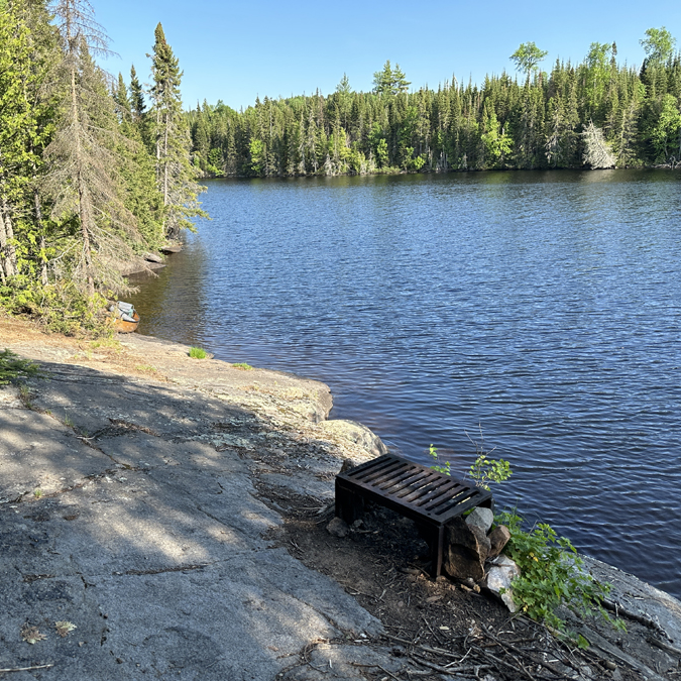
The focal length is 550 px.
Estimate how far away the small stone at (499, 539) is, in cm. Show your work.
Endpoints: (508, 528), (489, 557)
Real span ≈ 36.3 cm
Span in pixels = √((508 − 489)² + (557 − 528)²) = 35 px
Depth = focal length × real span / span in pixels = 550 × 36.3 / 35 = 570.4 cm
